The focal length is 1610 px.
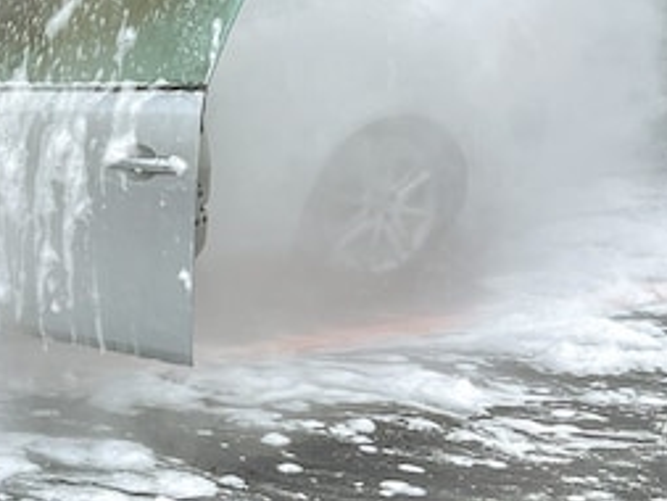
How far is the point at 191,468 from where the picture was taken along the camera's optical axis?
14.0 feet

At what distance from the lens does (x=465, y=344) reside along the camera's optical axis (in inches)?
220

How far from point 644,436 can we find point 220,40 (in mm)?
1656

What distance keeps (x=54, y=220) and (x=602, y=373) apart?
1.89m

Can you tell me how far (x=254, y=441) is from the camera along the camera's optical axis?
4.50 meters

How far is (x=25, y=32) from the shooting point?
479 centimetres

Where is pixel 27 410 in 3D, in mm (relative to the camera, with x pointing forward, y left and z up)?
(4625, 885, -466)

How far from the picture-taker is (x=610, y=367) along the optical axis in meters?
5.41

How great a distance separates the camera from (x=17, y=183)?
181 inches

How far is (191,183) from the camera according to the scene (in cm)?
439

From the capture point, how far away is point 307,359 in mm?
5293

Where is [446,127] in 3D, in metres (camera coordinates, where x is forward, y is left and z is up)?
(6.03, -0.41, 0.45)

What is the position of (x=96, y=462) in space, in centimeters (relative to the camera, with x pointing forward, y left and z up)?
(424, 63, -56)

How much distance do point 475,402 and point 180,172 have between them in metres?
1.21

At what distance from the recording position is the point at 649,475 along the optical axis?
4478 millimetres
